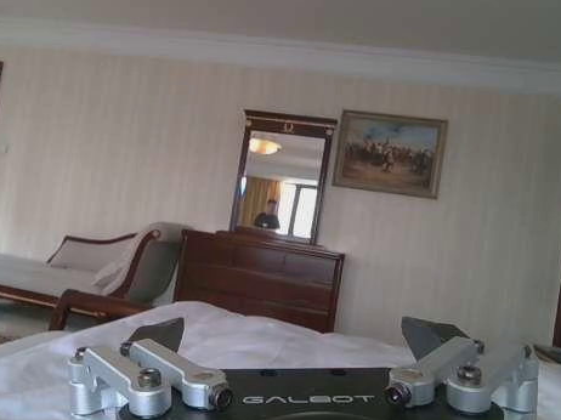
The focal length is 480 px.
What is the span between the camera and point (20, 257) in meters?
3.883

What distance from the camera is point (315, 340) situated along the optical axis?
154.1cm

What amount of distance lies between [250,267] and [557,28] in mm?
2466

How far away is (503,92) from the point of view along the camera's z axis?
11.676 ft

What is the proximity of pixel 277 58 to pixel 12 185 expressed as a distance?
2.486 m

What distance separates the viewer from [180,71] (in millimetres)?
3918

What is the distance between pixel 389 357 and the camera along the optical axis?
1481 millimetres

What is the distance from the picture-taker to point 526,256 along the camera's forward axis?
11.318 feet

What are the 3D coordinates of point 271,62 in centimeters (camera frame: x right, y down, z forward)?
(-7.4, -117.0, 381.9)

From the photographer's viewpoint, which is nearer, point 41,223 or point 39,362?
point 39,362

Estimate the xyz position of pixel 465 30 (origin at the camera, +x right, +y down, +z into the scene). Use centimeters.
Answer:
(122.4, -118.5, 320.8)

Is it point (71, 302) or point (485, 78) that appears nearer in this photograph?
point (71, 302)

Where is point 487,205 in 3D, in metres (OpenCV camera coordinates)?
(1.504, -0.030, 3.516)

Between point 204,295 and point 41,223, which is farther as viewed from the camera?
point 41,223

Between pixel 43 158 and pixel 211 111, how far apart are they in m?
1.519

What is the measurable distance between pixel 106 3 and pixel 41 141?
1302 millimetres

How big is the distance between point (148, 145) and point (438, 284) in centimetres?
251.5

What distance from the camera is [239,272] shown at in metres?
3.279

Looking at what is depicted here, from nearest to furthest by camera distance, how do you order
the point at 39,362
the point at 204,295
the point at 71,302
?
1. the point at 39,362
2. the point at 71,302
3. the point at 204,295

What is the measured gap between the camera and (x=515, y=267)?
3455 mm

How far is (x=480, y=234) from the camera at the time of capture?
11.511 feet

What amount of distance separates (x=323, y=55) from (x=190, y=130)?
3.979 ft

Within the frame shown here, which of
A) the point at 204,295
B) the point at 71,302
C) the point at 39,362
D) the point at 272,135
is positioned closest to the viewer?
the point at 39,362
